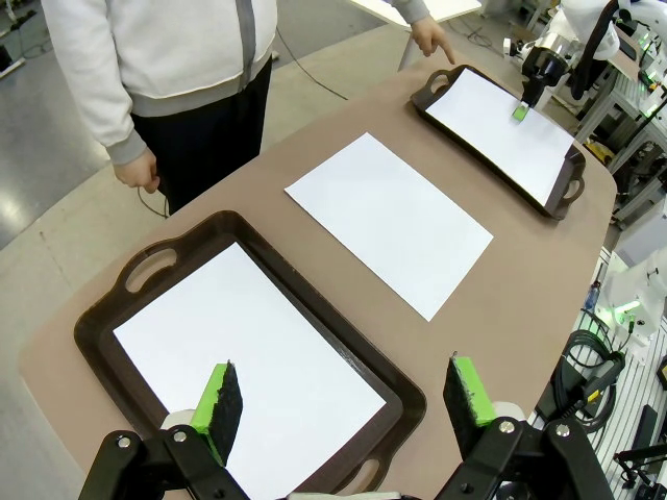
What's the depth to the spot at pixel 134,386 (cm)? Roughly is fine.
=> 41 centimetres
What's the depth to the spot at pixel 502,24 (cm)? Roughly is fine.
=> 279 centimetres
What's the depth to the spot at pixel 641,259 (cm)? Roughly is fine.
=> 151 centimetres
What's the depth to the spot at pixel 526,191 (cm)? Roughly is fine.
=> 63 centimetres
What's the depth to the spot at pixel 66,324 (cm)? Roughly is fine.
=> 42 centimetres
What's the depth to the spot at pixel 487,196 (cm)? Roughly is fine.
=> 65 centimetres
